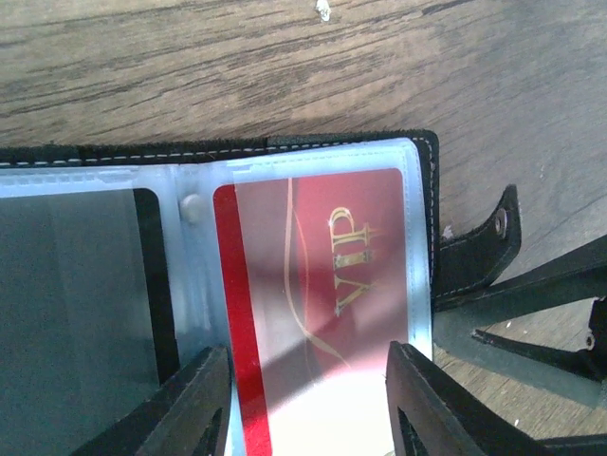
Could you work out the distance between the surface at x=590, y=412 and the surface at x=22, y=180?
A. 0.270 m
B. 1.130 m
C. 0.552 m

A. 0.270 m

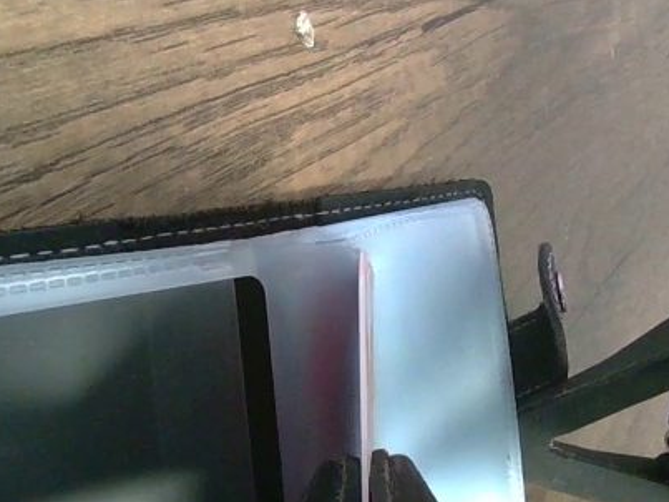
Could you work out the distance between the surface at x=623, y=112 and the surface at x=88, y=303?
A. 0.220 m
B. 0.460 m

A. 0.220 m

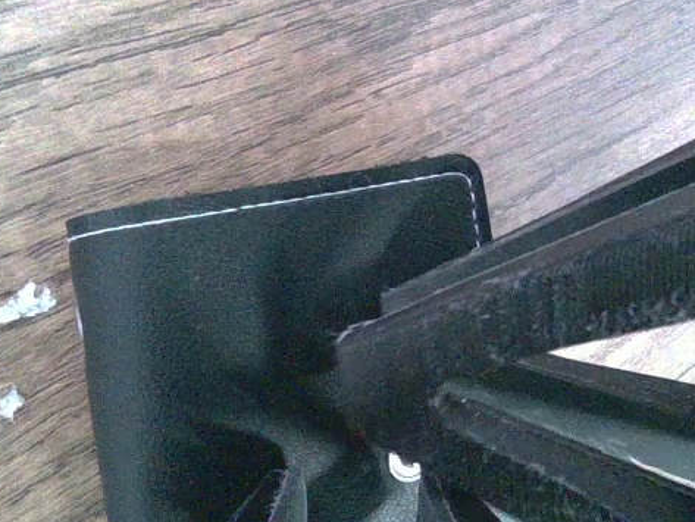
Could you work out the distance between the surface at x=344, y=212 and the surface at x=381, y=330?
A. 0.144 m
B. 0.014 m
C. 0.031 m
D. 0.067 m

C. 0.031 m

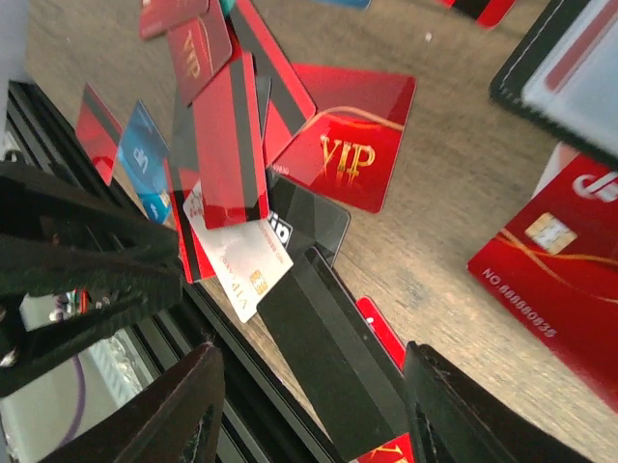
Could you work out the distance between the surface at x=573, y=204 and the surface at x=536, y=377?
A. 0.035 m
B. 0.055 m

B. 0.055 m

